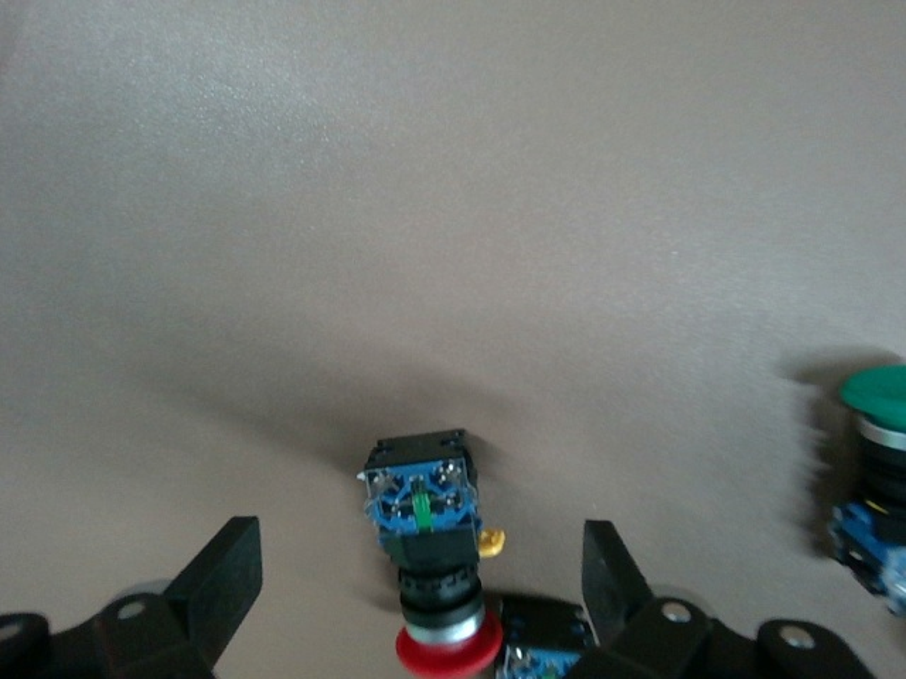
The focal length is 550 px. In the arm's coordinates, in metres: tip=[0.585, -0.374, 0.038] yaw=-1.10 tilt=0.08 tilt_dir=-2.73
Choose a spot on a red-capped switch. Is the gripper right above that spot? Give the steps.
Red-capped switch: at (425, 546)
Where the gripper would land: (426, 528)
Offset right in the picture: about 0.000 m
Offset up in the picture: about -0.007 m
Picture right, in the arm's axes = (cos(yaw), sin(yaw)) = (cos(-1.10), sin(-1.10)) = (0.454, -0.891)
Picture up, in the arm's axes = (-sin(yaw), cos(yaw)) = (0.891, 0.454)
Move = offset right * picture right + offset up * picture up = 0.000 * (0.454, -0.891) + (-0.007) * (0.891, 0.454) = (-0.006, -0.003) m
New position = tip + move = (0.585, -0.374) + (-0.006, -0.003) = (0.579, -0.377) m
Length of the move = sqrt((-0.006)^2 + (-0.003)^2) = 0.007 m
Lined up (within 0.02 m)? 0.007 < 0.02, so yes
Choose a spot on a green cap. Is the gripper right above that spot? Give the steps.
Green cap: at (875, 398)
Where the gripper would land: (426, 528)
Offset right in the picture: about 0.146 m
Offset up in the picture: about 0.040 m
Picture right, in the arm's axes = (cos(yaw), sin(yaw)) = (cos(-1.10), sin(-1.10)) = (0.454, -0.891)
Picture up, in the arm's axes = (-sin(yaw), cos(yaw)) = (0.891, 0.454)
Move = offset right * picture right + offset up * picture up = 0.146 * (0.454, -0.891) + 0.040 * (0.891, 0.454) = (0.102, -0.112) m
New position = tip + move = (0.585, -0.374) + (0.102, -0.112) = (0.687, -0.486) m
Length of the move = sqrt(0.102^2 + (-0.112)^2) = 0.151 m
Lined up (within 0.02 m)? 0.151 >= 0.02, so no
